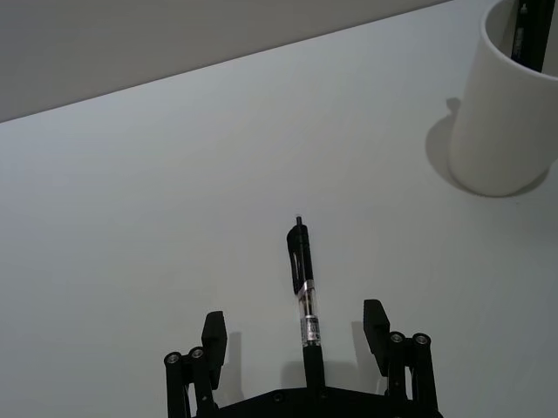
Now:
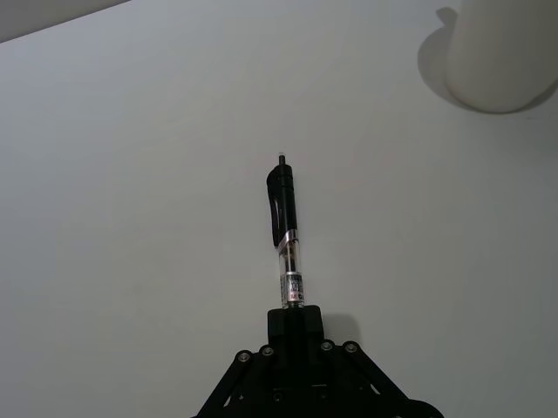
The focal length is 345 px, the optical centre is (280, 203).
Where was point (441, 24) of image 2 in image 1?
[449, 112]
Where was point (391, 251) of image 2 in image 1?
[390, 311]
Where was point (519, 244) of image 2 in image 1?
[502, 315]
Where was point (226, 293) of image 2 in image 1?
[248, 334]
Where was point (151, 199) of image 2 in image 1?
[193, 248]
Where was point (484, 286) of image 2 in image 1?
[468, 350]
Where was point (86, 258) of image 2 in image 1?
[137, 293]
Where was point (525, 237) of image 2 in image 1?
[508, 310]
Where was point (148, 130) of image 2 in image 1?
[195, 188]
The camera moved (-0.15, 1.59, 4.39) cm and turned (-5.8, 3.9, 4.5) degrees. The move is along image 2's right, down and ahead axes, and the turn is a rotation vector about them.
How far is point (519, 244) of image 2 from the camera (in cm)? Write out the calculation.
In image 1: (502, 315)
Lens distortion: small
With the camera's turn undone = (502, 315) rotated by (5.8, -3.9, -4.5) degrees = (472, 258)
Disparity in x = 472 - 519 = -47 px
Pixels from centre = 472 - 280 = 192 px
Depth = (focal length × move right - pixels from centre × move ahead) / disparity = (345 × (-0.15) - 192 × 4.39) / (-47) = (-51.75 - 842.88) / (-47) = -894.63 / (-47) = 19.0 cm
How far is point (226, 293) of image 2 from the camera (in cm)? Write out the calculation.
In image 1: (248, 334)
Lens distortion: small
With the camera's turn undone = (248, 334) rotated by (5.8, -3.9, -4.5) degrees = (234, 299)
Disparity in x = 234 - 226 = 8 px, too small to triangulate
Depth by eye ≈ 18.6 cm
